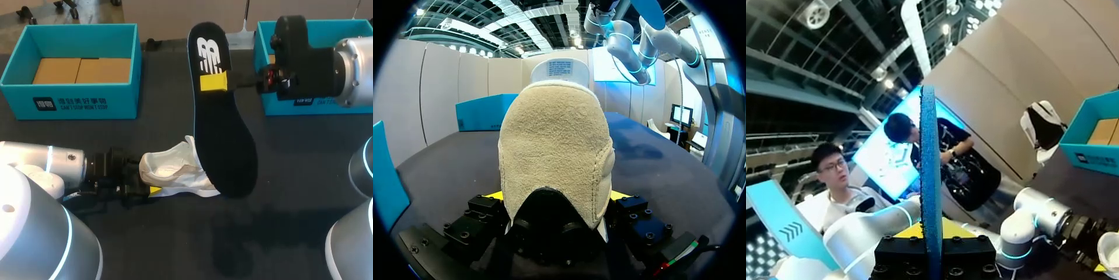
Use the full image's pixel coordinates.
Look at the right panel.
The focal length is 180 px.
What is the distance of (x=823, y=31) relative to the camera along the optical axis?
379.1 centimetres

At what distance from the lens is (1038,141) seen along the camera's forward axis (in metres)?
1.625

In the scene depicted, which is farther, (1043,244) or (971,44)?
(971,44)

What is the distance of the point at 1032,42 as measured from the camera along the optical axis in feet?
5.999

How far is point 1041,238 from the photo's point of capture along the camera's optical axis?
500 mm

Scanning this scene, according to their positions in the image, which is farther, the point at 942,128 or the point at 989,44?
the point at 989,44

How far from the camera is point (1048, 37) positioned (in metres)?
1.651

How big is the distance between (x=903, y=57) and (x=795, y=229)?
6.430 m

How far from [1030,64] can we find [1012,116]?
71.7cm

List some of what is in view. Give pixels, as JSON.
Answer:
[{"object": "insole", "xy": [929, 156]}]

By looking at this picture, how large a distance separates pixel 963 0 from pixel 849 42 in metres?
4.170

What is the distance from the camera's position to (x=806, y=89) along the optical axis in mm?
4868

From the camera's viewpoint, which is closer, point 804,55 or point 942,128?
point 942,128

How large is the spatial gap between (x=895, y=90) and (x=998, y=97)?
18.903 ft

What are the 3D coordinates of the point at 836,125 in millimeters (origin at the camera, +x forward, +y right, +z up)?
(6664, -3865, 642)

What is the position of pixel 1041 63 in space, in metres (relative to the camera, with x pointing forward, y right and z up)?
(1.841, 1.352, 0.977)

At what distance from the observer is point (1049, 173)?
2.531ft

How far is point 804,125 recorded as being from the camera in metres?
5.456
